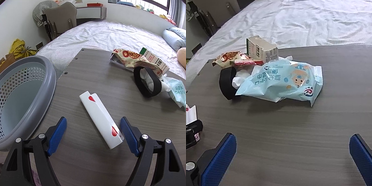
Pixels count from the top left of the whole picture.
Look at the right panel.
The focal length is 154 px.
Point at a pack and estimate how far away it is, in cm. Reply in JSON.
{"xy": [283, 83], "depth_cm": 19.0}
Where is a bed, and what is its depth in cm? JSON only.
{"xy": [318, 11], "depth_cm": 67.4}
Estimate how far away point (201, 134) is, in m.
0.206
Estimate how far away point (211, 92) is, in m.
0.271
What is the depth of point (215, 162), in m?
0.077
